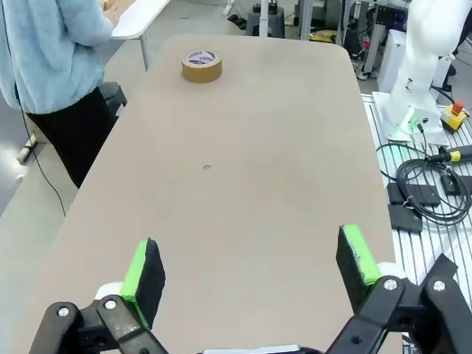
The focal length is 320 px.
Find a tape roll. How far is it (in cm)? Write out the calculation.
Pixel: (202, 65)
Endpoints: (182, 66), (222, 66)
Size in pixels = 222 - 182 = 40 px
Real size ~ 10.5 cm
Distance from the camera = focal length * real size / size in pixels = 320 * 10.5 / 40 = 84.0 cm
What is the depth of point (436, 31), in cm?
63.5
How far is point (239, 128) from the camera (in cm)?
71.7
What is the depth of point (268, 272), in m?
0.490
